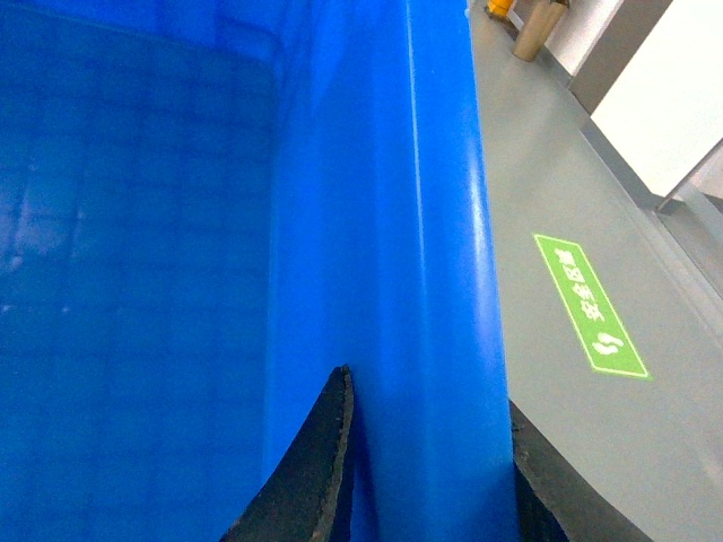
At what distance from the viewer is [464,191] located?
0.257 ft

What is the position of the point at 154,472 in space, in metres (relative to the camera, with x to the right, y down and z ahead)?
(-0.092, 0.082, 0.190)

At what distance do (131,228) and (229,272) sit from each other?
5.0 centimetres

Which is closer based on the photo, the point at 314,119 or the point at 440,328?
the point at 440,328

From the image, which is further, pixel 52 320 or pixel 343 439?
pixel 52 320

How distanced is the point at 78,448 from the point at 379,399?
0.544 ft

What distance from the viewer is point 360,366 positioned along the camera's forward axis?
90 millimetres

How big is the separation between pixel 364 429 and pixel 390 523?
1.6 cm

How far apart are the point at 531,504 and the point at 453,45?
81 millimetres

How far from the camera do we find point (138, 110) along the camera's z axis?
226mm

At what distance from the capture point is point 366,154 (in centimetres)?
9.7

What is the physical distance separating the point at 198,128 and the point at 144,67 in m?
0.041

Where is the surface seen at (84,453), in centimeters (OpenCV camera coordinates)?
(-11.7, 7.1, 18.3)

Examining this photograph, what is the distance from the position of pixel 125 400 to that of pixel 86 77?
158 mm

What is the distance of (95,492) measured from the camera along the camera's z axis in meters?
0.181

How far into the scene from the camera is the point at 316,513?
61mm

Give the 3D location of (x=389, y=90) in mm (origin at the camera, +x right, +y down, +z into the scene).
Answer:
(4, -37, 89)

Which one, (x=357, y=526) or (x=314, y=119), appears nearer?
(x=357, y=526)

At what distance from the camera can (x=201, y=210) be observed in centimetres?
22.4

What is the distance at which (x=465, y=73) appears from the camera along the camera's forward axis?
0.281ft

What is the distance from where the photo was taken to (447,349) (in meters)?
0.072
